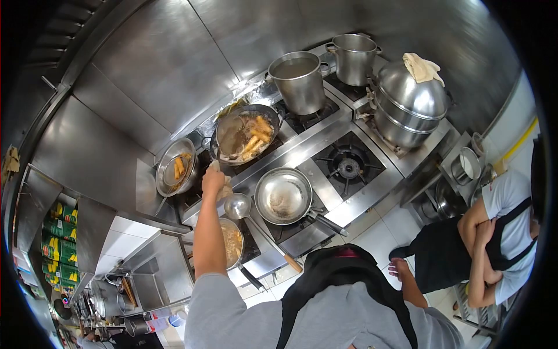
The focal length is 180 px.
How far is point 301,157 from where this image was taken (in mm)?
1021

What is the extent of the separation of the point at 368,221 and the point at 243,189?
3.971ft

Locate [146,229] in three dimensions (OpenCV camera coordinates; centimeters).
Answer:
(-68.0, 26.9, 76.5)

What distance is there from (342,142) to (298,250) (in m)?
0.627

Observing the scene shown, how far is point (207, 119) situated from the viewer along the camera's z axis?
982mm

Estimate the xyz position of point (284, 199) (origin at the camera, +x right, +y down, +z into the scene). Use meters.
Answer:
(0.060, 0.103, 0.910)

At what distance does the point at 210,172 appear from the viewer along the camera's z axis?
608 mm

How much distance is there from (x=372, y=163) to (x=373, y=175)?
74 millimetres

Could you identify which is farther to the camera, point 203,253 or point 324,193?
point 324,193

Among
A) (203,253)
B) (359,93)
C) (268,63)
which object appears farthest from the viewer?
(268,63)

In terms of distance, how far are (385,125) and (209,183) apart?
2.944 ft

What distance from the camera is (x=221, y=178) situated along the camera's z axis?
0.609m

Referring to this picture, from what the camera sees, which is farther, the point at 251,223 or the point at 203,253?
the point at 251,223

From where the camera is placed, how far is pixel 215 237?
45.2cm

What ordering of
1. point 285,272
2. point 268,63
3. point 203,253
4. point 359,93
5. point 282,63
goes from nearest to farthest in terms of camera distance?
1. point 203,253
2. point 282,63
3. point 359,93
4. point 268,63
5. point 285,272

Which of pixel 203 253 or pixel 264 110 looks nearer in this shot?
pixel 203 253

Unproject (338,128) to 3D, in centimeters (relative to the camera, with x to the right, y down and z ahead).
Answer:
(37.5, -28.9, 94.8)

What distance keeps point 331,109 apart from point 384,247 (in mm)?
1235

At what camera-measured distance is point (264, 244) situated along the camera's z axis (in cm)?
86.8

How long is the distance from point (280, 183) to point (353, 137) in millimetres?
501

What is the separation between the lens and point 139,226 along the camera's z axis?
0.729 metres

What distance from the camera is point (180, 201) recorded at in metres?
1.024

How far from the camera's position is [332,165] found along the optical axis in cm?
94.6
